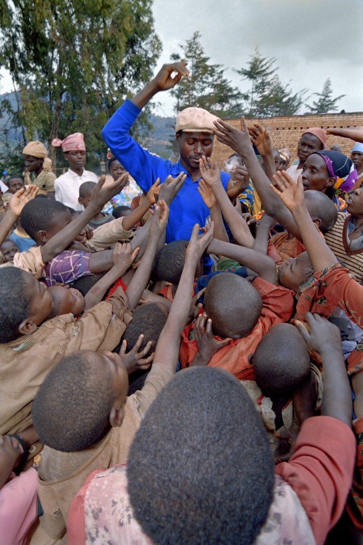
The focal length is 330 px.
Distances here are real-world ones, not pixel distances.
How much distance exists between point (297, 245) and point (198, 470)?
1876 millimetres

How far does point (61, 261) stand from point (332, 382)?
1660 mm

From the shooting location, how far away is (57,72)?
15508mm

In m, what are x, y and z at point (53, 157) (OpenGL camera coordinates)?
(-5.86, 5.25, -15.22)

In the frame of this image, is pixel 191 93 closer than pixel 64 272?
No

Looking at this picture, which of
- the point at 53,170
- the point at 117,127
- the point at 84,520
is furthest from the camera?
the point at 53,170

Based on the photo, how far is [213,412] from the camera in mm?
773

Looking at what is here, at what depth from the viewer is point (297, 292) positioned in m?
2.01

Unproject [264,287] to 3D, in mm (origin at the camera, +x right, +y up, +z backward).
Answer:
(508, -92, -2043)

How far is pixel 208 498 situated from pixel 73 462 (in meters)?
0.78

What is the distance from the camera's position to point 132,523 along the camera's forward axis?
32.0 inches

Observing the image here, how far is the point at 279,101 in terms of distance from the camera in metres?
31.8

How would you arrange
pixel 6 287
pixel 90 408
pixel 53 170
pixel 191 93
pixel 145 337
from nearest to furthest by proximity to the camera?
pixel 90 408
pixel 6 287
pixel 145 337
pixel 53 170
pixel 191 93

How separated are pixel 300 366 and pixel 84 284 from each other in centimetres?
142

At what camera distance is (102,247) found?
102 inches

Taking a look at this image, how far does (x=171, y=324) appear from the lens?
1.76m

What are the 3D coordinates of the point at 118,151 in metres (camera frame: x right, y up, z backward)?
(-0.45, 0.86, -2.38)

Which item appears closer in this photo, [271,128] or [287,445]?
[287,445]

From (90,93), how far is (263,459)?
735 inches

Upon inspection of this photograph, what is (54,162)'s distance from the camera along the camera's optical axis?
1491cm

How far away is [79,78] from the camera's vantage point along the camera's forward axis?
52.2ft

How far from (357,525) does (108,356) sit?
1188 millimetres

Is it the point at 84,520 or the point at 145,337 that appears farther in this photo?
the point at 145,337
